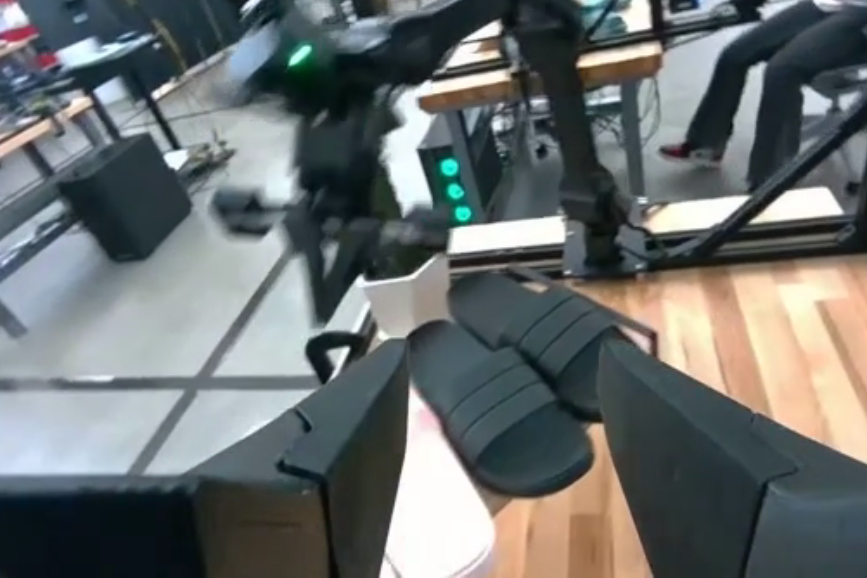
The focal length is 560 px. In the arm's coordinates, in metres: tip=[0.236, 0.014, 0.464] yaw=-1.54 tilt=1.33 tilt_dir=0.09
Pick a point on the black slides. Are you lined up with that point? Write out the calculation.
Black slides: pixel (506, 379)
Spot straight below the gripper: below the picture
Error right in the picture ≈ -0.042 m
Error up in the picture ≈ 0.271 m
Picture right, in the arm's axes = (cos(yaw), sin(yaw)) = (cos(-1.54), sin(-1.54)) = (0.031, -1.000)
Picture up, in the arm's axes = (-sin(yaw), cos(yaw)) = (1.000, 0.031)
Move = error right × picture right + error up × picture up = -0.042 × (0.031, -1.000) + 0.271 × (1.000, 0.031) = (0.270, 0.050) m
Target = tip + move = (0.236, 0.014) + (0.270, 0.050) = (0.506, 0.064) m
Distance to move = √(0.270² + 0.050²) = 0.275 m
Lined up (within 0.02 m)? 0.275 ≥ 0.02, so no
